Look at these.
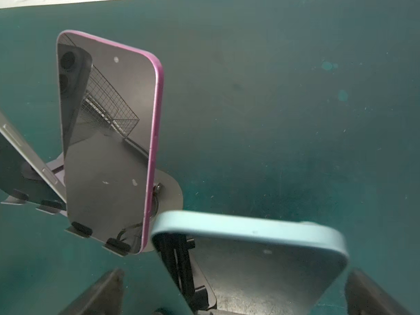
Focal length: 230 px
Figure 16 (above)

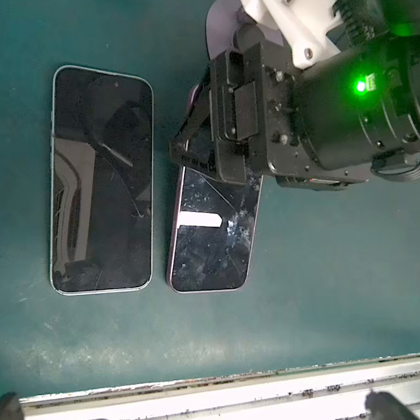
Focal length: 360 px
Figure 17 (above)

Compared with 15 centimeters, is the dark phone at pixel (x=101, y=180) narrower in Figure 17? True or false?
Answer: true
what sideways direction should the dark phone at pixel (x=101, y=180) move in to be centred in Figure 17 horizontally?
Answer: right
